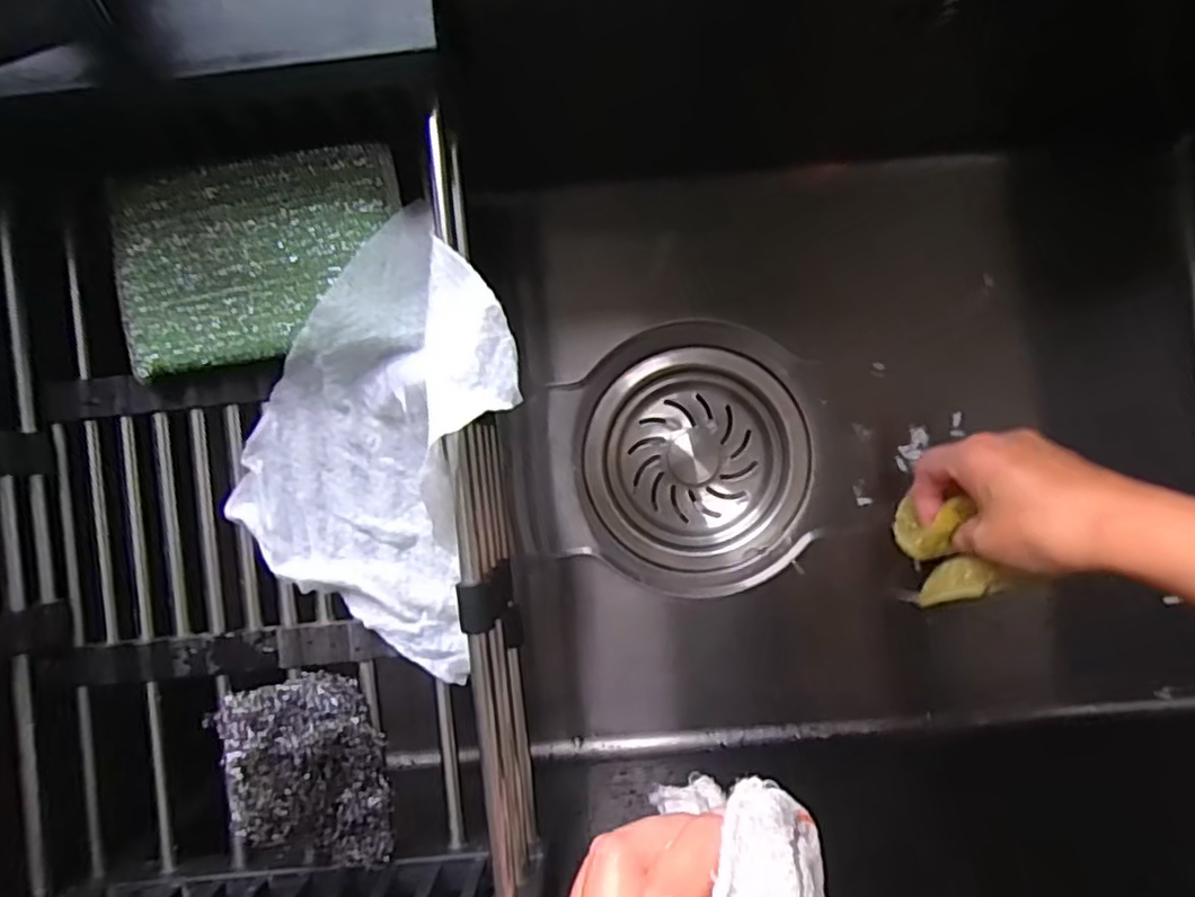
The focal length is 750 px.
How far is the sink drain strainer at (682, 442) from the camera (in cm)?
48.1
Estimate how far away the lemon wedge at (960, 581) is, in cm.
42.6
